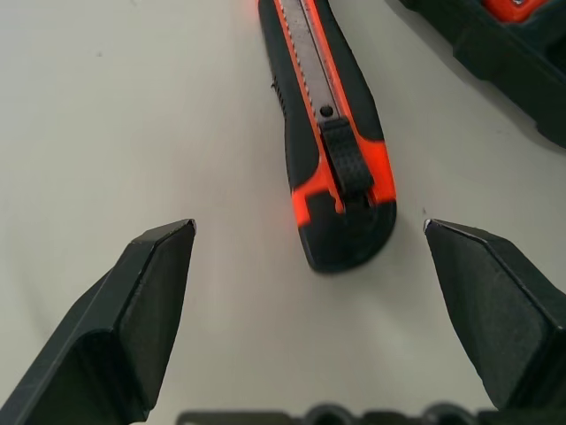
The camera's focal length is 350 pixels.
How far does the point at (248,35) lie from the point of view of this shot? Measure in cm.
15.5
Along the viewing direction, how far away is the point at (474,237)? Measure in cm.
8.0
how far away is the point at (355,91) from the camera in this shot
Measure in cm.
13.3
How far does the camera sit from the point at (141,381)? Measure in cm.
6.5
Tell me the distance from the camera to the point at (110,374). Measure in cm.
6.2
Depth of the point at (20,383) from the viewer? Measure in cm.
5.3
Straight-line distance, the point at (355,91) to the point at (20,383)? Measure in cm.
12.8
